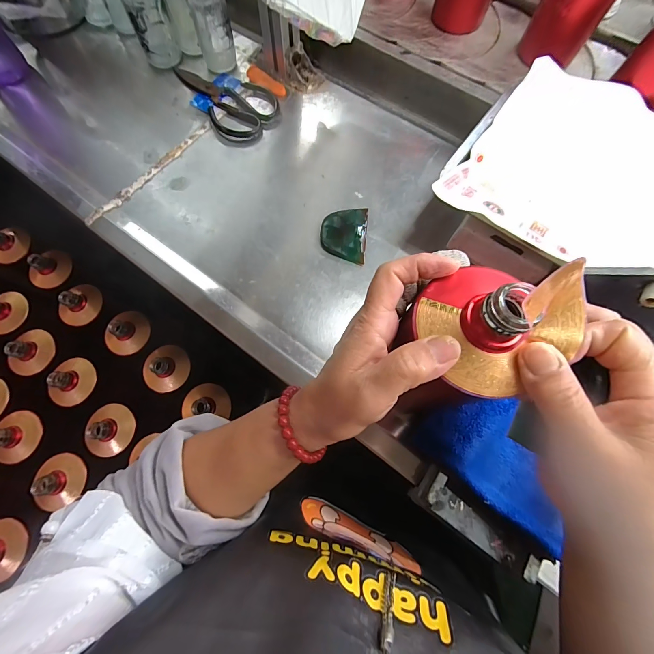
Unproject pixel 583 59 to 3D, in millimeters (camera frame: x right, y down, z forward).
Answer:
(388, -411, 494)

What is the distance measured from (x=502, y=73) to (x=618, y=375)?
51.4cm

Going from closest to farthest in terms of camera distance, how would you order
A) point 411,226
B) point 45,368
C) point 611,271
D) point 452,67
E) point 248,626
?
1. point 248,626
2. point 611,271
3. point 411,226
4. point 452,67
5. point 45,368

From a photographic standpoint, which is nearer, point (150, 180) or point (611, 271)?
point (611, 271)

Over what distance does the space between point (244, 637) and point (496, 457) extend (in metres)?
0.24

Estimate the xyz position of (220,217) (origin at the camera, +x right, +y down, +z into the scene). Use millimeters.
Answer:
(-147, -150, 420)

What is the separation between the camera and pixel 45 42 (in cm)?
53.3

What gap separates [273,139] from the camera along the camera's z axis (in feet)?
1.54

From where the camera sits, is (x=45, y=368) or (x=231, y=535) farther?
(x=45, y=368)

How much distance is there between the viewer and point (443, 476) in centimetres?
30.2

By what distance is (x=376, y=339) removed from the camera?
0.20 m

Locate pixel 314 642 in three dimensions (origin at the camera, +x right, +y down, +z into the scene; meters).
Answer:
(-0.008, 0.161, 0.172)

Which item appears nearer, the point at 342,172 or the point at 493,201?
the point at 493,201

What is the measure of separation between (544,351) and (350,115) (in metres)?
0.48

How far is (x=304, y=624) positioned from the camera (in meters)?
0.18

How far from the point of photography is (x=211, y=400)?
51.2 cm

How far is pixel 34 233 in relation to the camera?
0.59 m

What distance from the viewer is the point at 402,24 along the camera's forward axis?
51.9 cm

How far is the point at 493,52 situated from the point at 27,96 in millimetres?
750

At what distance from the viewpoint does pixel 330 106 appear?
1.635 ft

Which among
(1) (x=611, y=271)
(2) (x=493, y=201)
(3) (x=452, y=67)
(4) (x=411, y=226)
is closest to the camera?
(1) (x=611, y=271)

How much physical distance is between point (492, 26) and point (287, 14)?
0.36 m

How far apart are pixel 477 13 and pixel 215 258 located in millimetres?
563
